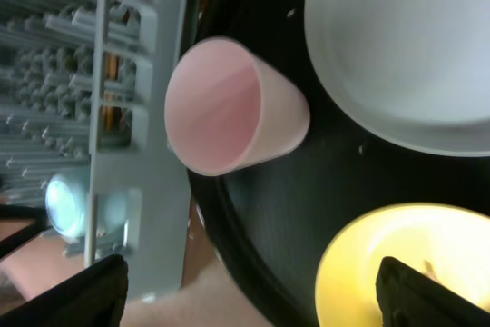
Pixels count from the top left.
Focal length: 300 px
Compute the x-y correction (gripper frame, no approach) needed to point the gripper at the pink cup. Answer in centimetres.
left 1.0; up 1.5
